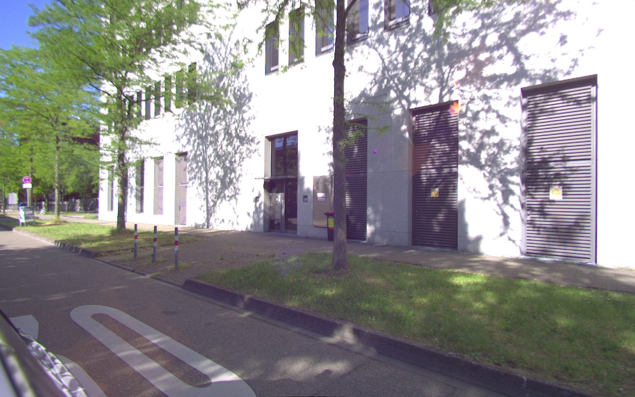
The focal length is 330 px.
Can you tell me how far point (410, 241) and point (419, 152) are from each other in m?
2.70

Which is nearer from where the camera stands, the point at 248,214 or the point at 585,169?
the point at 585,169

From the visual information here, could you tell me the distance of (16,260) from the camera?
32.3 ft

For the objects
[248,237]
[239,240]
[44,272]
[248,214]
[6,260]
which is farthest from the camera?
[248,214]

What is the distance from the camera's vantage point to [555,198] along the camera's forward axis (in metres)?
8.01

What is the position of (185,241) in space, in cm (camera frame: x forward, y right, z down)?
(1316, -506, 171)

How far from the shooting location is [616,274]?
261 inches

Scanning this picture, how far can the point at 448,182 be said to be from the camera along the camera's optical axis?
9754 mm

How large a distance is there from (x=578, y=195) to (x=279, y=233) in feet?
39.7

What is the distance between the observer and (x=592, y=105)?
7.63 m

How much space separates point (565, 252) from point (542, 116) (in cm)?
327

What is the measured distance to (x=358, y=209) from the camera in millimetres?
11769

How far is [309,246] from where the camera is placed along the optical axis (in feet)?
36.9

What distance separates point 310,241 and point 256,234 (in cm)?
337

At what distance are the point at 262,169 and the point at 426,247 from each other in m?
7.92

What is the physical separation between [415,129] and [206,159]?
11691 millimetres

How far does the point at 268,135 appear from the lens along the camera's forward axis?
14.7 m

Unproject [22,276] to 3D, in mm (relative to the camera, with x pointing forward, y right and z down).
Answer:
(7454, -6552, 1744)

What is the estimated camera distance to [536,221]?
327 inches

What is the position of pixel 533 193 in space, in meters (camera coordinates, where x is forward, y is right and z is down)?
(8.33, 5.59, -0.09)

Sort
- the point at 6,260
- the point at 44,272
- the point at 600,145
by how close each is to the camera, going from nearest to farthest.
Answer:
1. the point at 600,145
2. the point at 44,272
3. the point at 6,260

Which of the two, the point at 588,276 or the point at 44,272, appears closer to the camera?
the point at 588,276

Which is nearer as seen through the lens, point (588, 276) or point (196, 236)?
point (588, 276)
